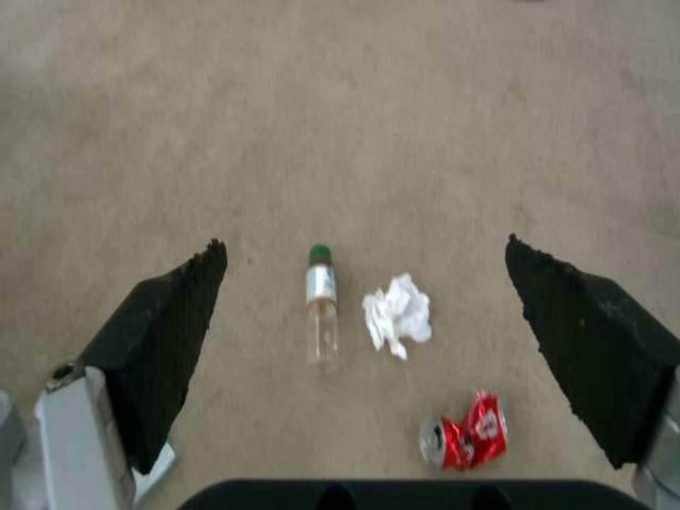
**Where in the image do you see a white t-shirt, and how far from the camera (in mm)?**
Not visible

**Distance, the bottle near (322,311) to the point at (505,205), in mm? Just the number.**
422

